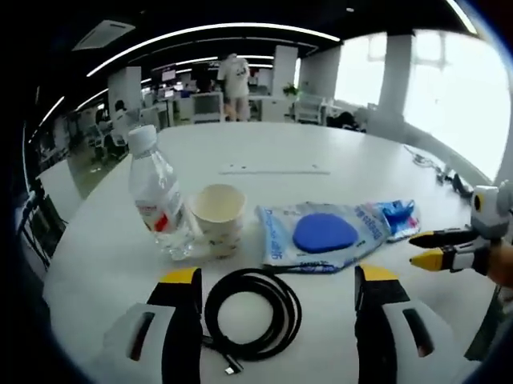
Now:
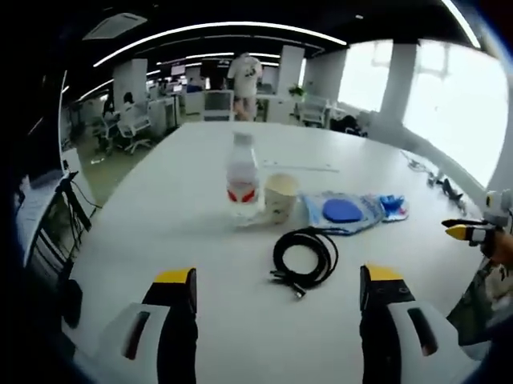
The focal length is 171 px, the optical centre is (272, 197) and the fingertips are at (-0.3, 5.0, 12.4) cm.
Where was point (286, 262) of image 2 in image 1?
[221, 323]
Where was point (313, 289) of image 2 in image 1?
[261, 361]
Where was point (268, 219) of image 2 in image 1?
[208, 251]
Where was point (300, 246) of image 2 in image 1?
[248, 293]
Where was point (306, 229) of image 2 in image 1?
[259, 268]
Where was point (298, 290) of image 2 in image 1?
[232, 364]
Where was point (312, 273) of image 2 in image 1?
[257, 341]
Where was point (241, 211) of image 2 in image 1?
[167, 242]
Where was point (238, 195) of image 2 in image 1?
[149, 223]
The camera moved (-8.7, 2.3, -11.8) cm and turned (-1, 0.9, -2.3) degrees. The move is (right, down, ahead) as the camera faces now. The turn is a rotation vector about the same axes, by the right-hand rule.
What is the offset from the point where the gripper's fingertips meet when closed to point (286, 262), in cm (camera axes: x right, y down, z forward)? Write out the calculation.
Match in image 1: (221, 323)
Lens distortion: too large to triangulate
Depth by eye ~ 27.1 cm
Right of the camera ~ 2.3 cm
Down from the camera ~ 11.0 cm
From the fingertips = (right, down, depth) - fingertips = (2.3, 11.0, 27.1) - (-0.3, 5.0, 12.4) = (2.6, 6.0, 14.7) cm
If I closed now, would that point be between the fingertips? no
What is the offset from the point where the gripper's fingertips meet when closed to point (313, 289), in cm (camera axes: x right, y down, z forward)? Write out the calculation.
Match in image 1: (261, 361)
Lens distortion: too large to triangulate
Depth by eye ~ 23.5 cm
Right of the camera ~ 6.5 cm
Down from the camera ~ 14.5 cm
From the fingertips = (right, down, depth) - fingertips = (6.5, 14.5, 23.5) - (-0.3, 5.0, 12.4) = (6.8, 9.5, 11.1) cm
If I closed now, would that point be between the fingertips? no
